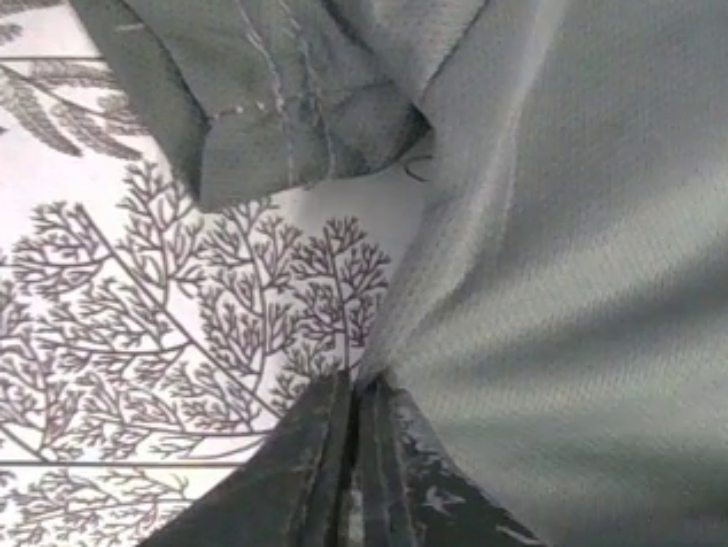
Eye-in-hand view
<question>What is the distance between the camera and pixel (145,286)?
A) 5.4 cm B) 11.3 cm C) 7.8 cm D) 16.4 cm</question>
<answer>D)</answer>
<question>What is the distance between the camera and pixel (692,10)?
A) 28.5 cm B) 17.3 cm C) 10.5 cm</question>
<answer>B)</answer>
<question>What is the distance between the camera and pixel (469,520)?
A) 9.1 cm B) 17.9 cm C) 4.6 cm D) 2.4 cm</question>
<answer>A)</answer>
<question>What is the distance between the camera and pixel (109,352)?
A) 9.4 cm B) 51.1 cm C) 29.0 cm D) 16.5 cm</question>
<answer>D)</answer>
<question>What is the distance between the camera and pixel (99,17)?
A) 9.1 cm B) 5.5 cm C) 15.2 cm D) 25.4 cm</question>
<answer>C)</answer>
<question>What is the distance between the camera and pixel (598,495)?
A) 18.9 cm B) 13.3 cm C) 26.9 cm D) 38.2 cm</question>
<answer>A)</answer>
